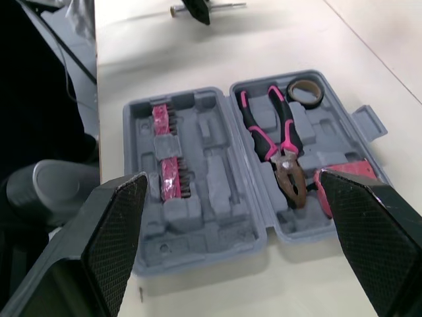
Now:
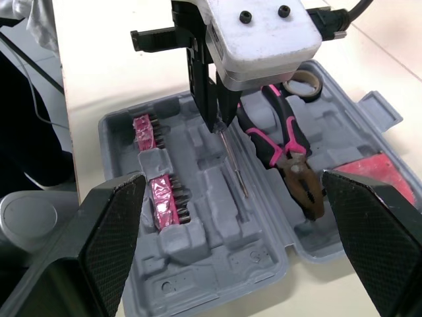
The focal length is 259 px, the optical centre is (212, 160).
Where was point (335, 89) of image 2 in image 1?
[334, 100]
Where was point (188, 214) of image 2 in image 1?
[189, 191]
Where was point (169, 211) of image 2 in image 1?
[173, 186]
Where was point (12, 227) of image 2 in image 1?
[43, 189]
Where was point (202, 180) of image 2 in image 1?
[205, 165]
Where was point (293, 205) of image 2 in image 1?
[279, 195]
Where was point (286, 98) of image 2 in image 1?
[288, 104]
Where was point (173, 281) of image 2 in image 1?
[170, 244]
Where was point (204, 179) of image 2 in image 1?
[207, 165]
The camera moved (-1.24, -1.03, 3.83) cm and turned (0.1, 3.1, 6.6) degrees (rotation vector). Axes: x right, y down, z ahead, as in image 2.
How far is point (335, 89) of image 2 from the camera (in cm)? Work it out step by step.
Same point in image 1: (334, 100)
Lens distortion: small
Corrected for the turn = (334, 100) rotated by (-0.1, -3.1, -6.6) degrees = (310, 89)
Shift in x = 310 - 335 = -25 px
Pixels from centre = 310 - 212 = 98 px
Depth = (focal length * move right - pixels from centre * move ahead) / shift = (259 * (-1.24) - 98 * 3.83) / (-25) = (-321.16 - 375.34) / (-25) = -696.5 / (-25) = 27.9 cm
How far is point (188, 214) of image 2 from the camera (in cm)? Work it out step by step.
Same point in image 1: (189, 191)
Lens distortion: small
Corrected for the turn = (189, 191) rotated by (-0.1, -3.1, -6.6) degrees = (179, 195)
Shift in y = 195 - 214 = -19 px
Pixels from centre = 195 - 160 = 35 px
Depth = (focal length * move down - pixels from centre * move ahead) / shift = (259 * (-1.03) - 35 * 3.83) / (-19) = (-266.77 - 134.05) / (-19) = -400.82 / (-19) = 21.1 cm
